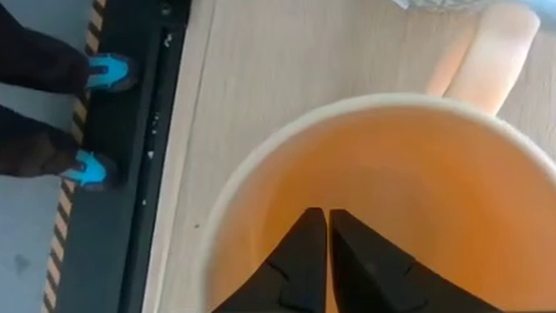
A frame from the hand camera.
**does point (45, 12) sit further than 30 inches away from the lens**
yes

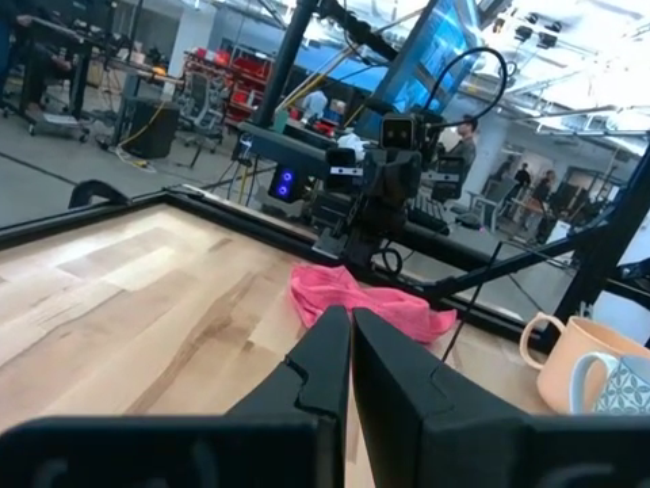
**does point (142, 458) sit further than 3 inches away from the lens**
no

